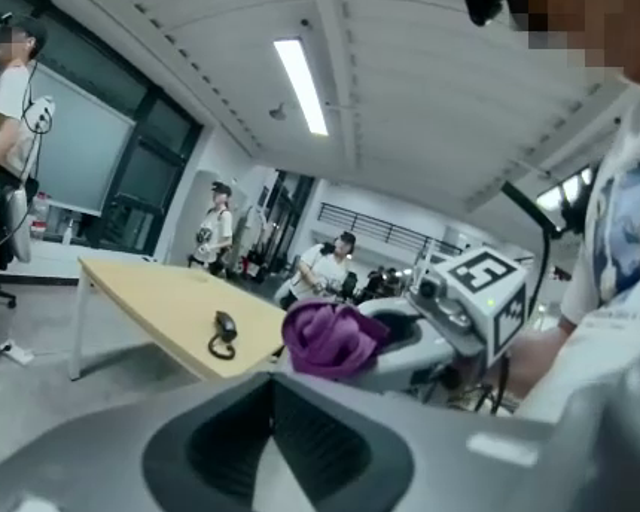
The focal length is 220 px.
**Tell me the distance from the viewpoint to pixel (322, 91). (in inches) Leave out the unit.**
76.1

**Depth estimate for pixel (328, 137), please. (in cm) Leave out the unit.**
276.9

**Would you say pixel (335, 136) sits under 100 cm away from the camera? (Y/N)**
N

